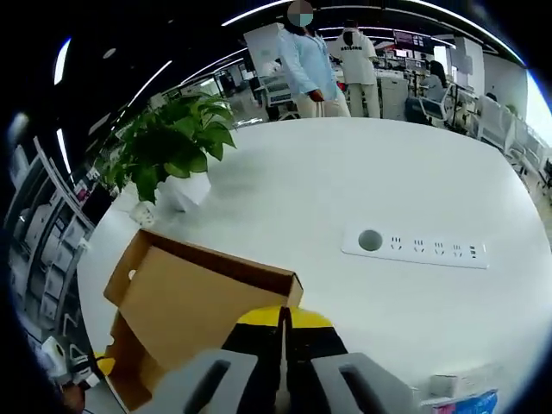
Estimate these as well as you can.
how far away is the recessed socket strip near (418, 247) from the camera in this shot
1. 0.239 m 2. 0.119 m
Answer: 1
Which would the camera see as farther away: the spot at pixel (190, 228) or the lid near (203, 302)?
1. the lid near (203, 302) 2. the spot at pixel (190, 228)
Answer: 2
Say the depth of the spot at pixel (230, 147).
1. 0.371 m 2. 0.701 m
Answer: 2
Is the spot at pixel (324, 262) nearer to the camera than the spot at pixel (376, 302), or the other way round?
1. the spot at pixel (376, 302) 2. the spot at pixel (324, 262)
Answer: 1
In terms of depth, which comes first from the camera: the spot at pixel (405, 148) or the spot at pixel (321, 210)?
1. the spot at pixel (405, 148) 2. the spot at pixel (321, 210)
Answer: 2
